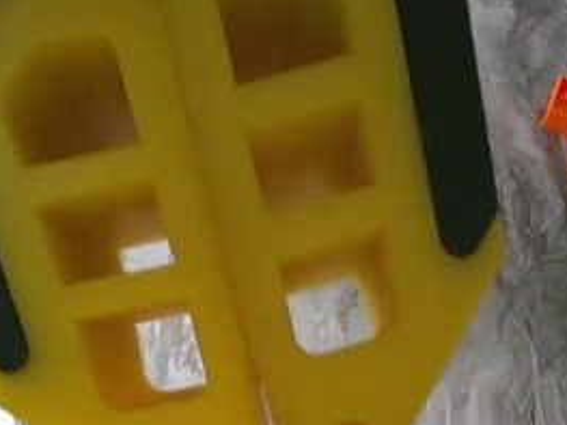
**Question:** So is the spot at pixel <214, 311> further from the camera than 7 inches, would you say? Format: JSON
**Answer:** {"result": false}

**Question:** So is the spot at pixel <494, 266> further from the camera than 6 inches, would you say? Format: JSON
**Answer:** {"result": false}

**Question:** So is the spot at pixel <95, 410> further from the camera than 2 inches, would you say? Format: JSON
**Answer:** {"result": true}

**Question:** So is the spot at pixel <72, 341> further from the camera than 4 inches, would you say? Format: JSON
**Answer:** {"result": false}

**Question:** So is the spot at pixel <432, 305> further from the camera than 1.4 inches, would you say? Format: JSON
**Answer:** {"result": true}

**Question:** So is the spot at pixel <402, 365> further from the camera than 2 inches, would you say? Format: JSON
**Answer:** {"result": true}

